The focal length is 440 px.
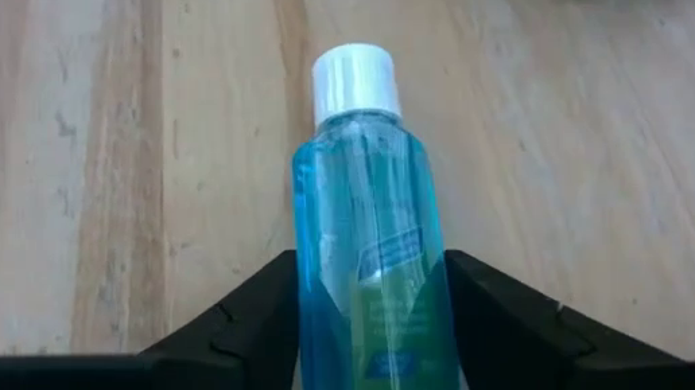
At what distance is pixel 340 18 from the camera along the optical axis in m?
0.115

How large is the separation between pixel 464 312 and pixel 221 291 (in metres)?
0.053

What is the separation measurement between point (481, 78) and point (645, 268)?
0.056 metres

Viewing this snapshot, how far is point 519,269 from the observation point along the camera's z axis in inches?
3.87

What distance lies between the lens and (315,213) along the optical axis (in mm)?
92

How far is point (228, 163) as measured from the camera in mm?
101

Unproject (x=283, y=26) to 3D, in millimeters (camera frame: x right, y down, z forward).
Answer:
(-17, -45, 113)

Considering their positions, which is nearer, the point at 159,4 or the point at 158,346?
the point at 158,346

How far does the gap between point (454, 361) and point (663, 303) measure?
0.155 feet

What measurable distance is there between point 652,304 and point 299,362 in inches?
2.99

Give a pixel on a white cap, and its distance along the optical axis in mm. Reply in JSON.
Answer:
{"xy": [356, 82], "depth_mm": 102}

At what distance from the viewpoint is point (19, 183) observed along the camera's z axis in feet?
0.323

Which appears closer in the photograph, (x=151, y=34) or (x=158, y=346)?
(x=158, y=346)

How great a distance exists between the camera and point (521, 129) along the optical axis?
0.346 ft

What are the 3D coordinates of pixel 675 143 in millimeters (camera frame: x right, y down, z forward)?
(77, -12, 105)

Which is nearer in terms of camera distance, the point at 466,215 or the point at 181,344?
the point at 181,344

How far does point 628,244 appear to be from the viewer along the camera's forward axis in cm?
9.7

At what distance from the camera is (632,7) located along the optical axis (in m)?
0.117
